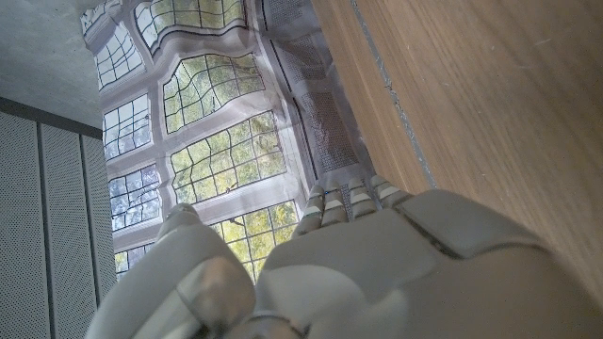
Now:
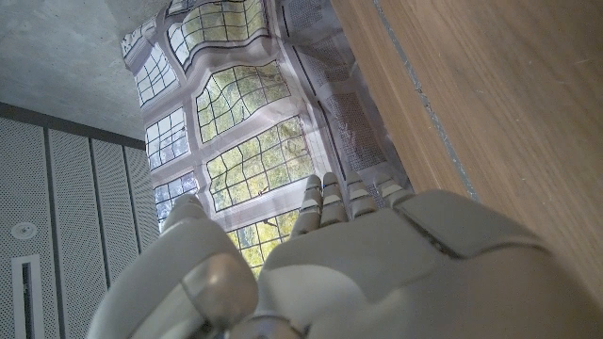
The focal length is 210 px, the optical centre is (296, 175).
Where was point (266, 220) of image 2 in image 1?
[232, 219]
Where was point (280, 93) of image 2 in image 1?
[254, 86]
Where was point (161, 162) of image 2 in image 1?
[119, 152]
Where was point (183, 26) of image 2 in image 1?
[152, 6]
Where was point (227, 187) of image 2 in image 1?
[192, 183]
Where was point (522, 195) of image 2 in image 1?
[482, 192]
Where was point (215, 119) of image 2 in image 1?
[183, 108]
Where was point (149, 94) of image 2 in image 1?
[110, 77]
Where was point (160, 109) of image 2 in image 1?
[122, 94]
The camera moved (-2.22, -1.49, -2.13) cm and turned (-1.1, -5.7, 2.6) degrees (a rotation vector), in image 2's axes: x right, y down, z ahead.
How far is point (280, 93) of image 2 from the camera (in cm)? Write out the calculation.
Match in image 1: (254, 86)
Lens distortion: small, but non-square pixels can throw off triangulation
Estimated depth ≈ 60.2 cm
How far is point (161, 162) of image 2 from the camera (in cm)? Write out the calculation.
Match in image 1: (119, 152)
Lens distortion: small
Without the rotation = (119, 152) rotated by (1.1, 5.7, -2.6) degrees = (151, 157)
Disparity in x = 151 − 161 = -10 px
Pixels from centre = 151 − 296 = -145 px
Depth = (focal length × move right − pixels from centre × move ahead) / disparity = (210 × (-2.22) − (-145) × (-2.13)) / (-10) = (-466.2 − 308.85) / (-10) = -775.05 / (-10) = 77.5 cm
